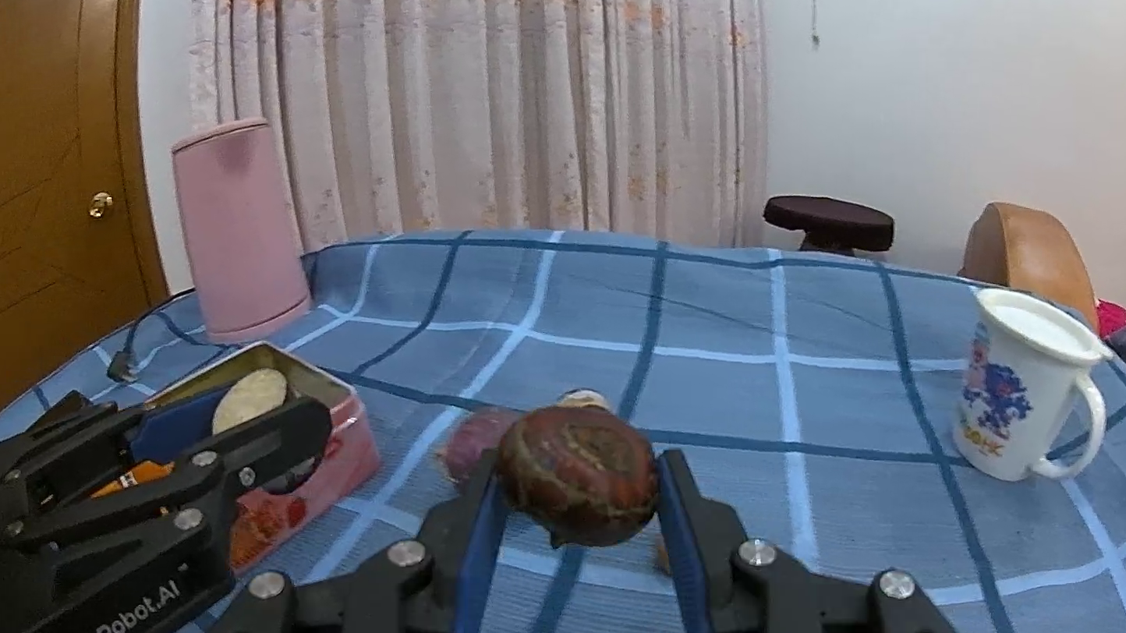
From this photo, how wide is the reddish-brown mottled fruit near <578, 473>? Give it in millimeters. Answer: Roughly 38 mm.
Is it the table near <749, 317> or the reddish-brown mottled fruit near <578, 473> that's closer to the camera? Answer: The reddish-brown mottled fruit is nearer.
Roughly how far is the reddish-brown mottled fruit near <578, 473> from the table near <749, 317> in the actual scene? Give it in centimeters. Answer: Roughly 31.4 cm in a straight line.
